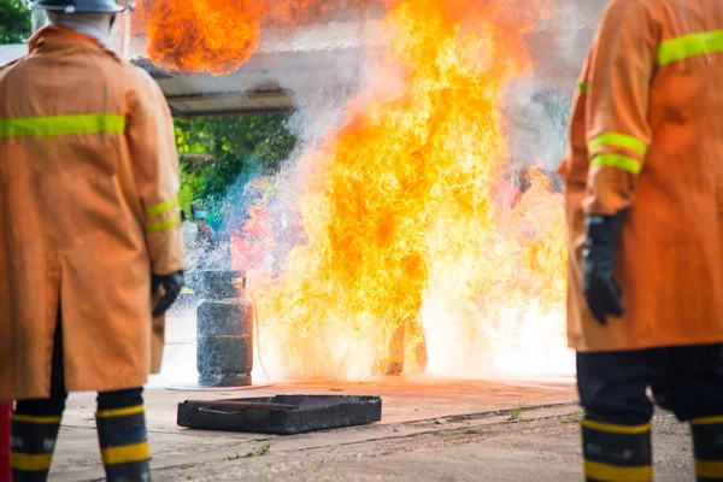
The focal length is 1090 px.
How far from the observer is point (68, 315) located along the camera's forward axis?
3400 millimetres

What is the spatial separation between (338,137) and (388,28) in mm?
1287

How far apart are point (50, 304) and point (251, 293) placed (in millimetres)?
7119

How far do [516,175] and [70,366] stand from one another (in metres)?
10.6

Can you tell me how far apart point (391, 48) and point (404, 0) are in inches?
18.8

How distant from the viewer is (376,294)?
990cm

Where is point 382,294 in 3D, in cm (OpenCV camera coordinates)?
(19, 49, 989)

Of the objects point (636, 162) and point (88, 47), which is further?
point (88, 47)

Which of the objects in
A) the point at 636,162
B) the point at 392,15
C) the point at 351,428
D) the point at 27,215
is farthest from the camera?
the point at 392,15

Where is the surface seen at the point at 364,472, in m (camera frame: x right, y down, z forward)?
(0.01, 0.99, 4.68)

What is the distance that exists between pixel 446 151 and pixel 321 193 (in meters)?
1.24

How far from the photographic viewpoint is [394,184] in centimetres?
994

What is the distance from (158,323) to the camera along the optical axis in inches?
144

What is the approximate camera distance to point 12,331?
135 inches

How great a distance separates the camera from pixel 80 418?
22.4ft

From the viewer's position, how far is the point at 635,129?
2939 millimetres

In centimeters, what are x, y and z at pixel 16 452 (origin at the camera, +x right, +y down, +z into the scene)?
(-111, 68, 349)

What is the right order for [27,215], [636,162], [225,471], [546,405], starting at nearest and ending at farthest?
[636,162] → [27,215] → [225,471] → [546,405]

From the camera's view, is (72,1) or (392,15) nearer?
(72,1)

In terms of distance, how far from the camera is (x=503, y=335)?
38.3 feet

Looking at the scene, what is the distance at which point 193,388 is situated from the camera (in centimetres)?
890

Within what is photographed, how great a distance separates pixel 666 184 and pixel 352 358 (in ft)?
23.9

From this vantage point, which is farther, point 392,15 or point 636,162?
point 392,15
